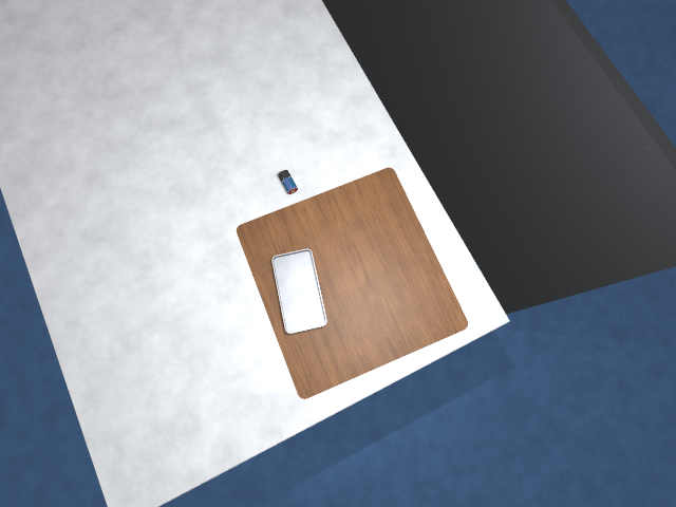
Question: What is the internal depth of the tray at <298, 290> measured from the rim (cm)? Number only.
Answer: 1.4

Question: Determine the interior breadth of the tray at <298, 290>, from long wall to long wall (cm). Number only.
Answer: 8.4

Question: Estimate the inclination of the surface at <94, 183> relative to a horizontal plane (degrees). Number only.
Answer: 0

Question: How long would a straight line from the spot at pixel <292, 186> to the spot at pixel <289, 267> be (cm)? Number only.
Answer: 18.2

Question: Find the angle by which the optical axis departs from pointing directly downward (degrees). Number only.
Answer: 14

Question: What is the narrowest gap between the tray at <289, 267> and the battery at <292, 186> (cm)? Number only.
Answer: 13.5

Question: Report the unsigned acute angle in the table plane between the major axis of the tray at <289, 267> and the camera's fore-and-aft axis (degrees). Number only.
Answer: 15

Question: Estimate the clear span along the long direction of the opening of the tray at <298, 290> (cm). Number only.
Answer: 16.6

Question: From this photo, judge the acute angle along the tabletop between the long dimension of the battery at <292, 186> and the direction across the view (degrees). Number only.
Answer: 61

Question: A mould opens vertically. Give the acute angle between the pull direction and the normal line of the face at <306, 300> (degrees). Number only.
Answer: 0

